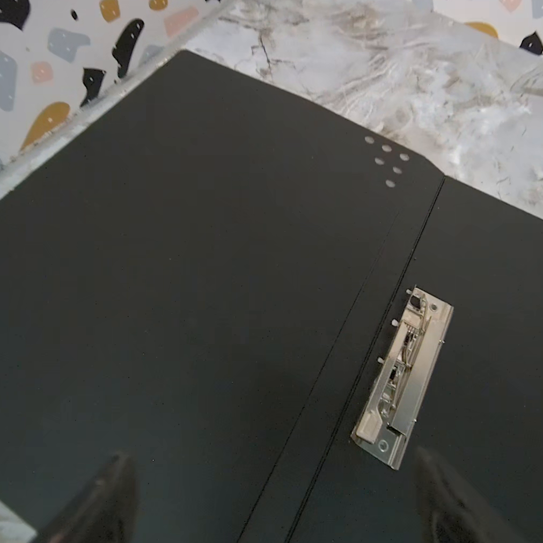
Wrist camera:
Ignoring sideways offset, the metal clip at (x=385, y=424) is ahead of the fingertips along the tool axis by 7.3cm.
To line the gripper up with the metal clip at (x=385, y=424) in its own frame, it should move 5.9cm right and 6.4cm down.
